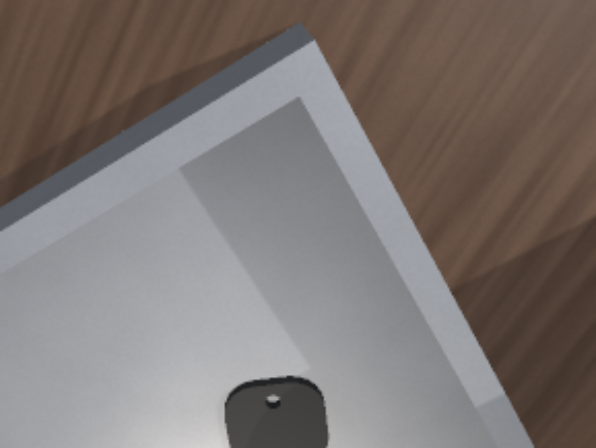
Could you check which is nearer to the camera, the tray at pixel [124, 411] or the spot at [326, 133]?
Closer: the spot at [326, 133]
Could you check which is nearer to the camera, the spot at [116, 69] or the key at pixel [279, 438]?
Closer: the spot at [116, 69]
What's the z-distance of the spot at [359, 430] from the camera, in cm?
Roughly 17.5 cm.
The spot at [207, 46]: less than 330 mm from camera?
Yes.
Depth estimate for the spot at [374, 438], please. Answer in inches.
Estimated at 6.9 in.
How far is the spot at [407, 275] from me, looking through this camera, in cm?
I'd estimate 11.6 cm.
